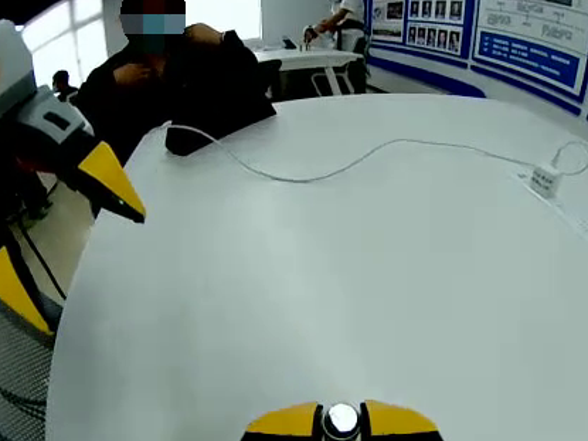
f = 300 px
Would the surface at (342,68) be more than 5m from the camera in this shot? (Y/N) N
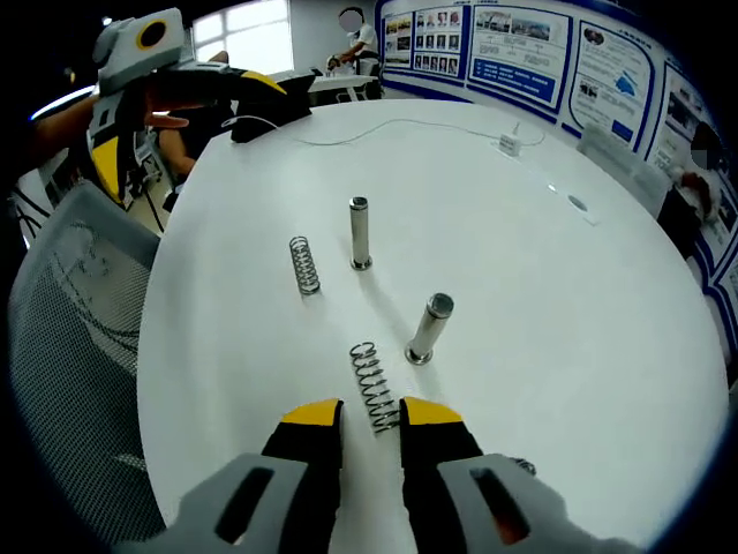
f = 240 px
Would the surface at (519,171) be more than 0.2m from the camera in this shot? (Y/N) Y
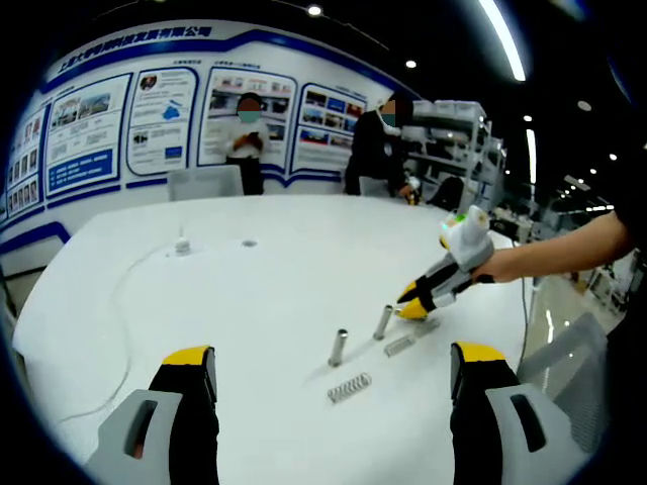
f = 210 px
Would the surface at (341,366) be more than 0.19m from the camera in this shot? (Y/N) Y
